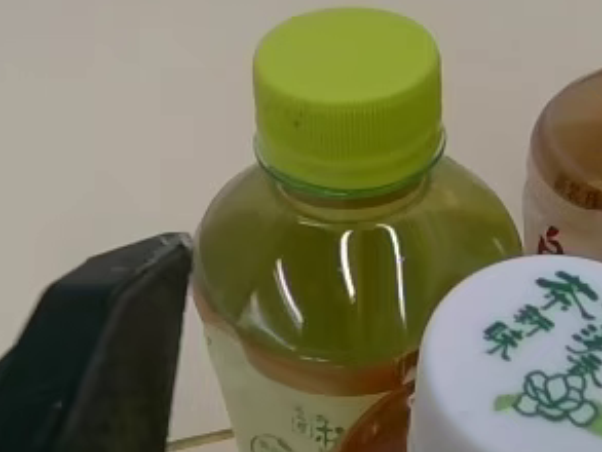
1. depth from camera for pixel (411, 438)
7.9 cm
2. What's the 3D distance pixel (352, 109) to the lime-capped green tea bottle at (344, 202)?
1.7 cm
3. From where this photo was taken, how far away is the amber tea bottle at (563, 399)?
7.0 cm
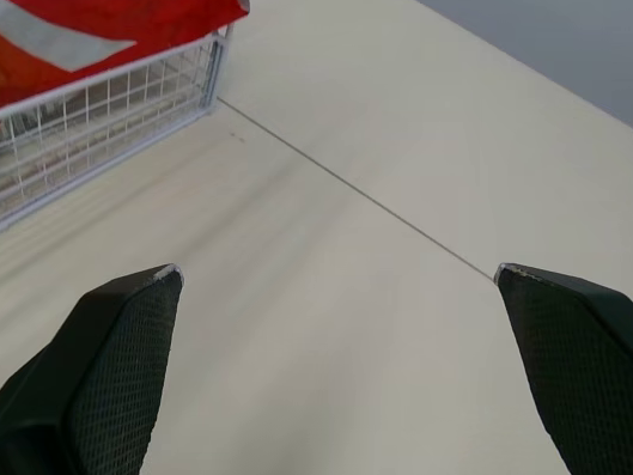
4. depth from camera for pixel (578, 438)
7.6 cm
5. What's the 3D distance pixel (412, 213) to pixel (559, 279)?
26.7 cm
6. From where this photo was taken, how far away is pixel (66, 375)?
5.9 cm
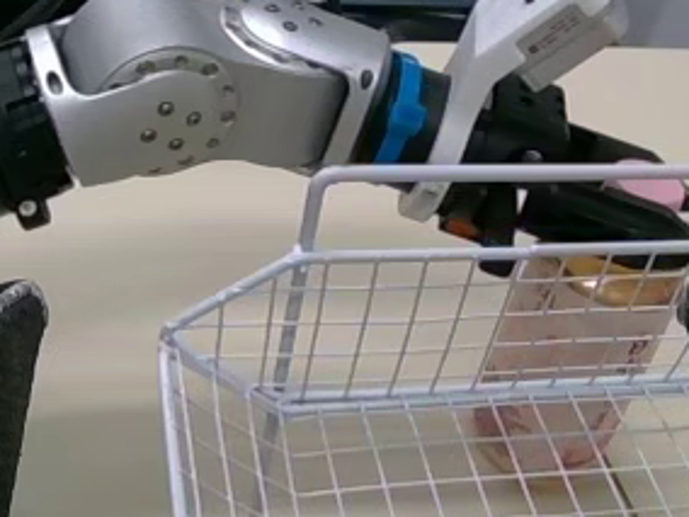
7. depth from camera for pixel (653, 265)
36.0 cm
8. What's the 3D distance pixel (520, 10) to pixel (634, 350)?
15.2 cm
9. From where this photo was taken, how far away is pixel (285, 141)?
35.2 cm
